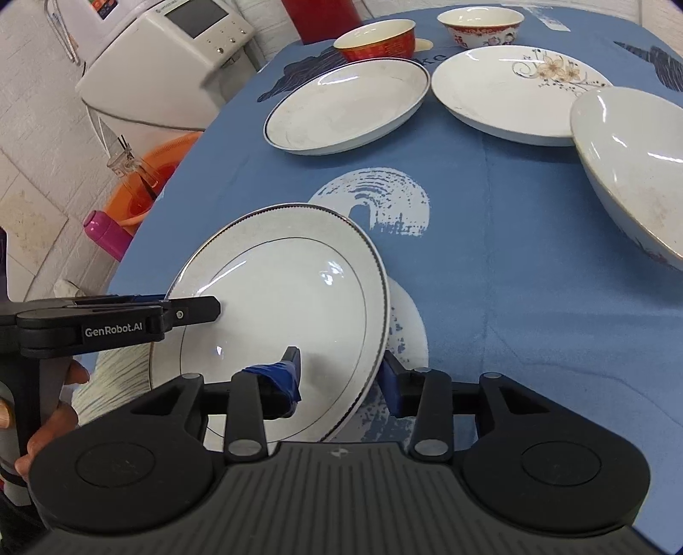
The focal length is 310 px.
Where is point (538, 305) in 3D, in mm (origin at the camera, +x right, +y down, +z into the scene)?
(108, 15, 149)

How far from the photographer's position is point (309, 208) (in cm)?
18.4

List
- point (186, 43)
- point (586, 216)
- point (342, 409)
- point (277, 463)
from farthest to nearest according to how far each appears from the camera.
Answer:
point (186, 43)
point (586, 216)
point (342, 409)
point (277, 463)

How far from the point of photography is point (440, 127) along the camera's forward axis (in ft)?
0.81

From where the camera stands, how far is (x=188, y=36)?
44.9 cm

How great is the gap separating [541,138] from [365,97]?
0.20 meters

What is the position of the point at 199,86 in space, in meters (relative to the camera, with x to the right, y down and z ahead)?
(-0.301, -0.409, 0.544)

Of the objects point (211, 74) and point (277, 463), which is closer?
point (277, 463)

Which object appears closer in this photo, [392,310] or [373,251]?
[373,251]

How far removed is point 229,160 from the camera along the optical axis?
0.35m

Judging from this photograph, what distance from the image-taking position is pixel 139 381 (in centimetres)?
23.1

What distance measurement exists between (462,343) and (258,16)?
83.1 cm

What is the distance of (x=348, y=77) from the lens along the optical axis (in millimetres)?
321

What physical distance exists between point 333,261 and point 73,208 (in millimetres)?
945

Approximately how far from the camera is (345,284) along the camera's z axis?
163 mm

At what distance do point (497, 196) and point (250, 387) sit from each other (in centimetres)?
19.1

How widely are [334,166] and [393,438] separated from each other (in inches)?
8.62

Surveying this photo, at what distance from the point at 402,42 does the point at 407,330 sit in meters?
0.32

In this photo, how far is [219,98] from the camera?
1.981ft

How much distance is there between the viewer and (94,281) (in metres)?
0.75

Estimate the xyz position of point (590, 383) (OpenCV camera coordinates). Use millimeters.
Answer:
(126, 53, 118)

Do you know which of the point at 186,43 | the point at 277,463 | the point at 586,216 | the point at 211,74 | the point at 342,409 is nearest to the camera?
the point at 277,463

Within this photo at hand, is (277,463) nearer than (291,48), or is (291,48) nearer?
(277,463)
